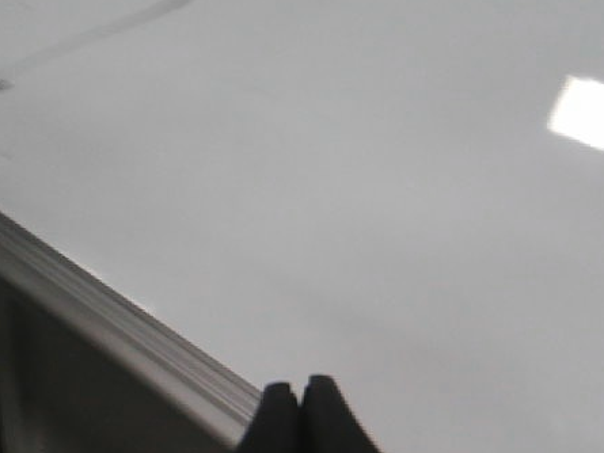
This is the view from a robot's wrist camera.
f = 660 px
Q: How far is the spot at pixel column 455, row 114 from where the picture was taken? No need to be exact.
A: 222 millimeters
Q: How far is the spot at pixel column 128, row 194 from where the picture was taken? No need to be exact.
A: 249 millimeters
Q: How far is the spot at pixel column 478, row 311 from where the picture was taken? No need to be exact.
A: 202 millimeters
Q: How far is the spot at pixel column 189, row 209 from where the picture was taken? No need to be exact.
A: 240 millimeters
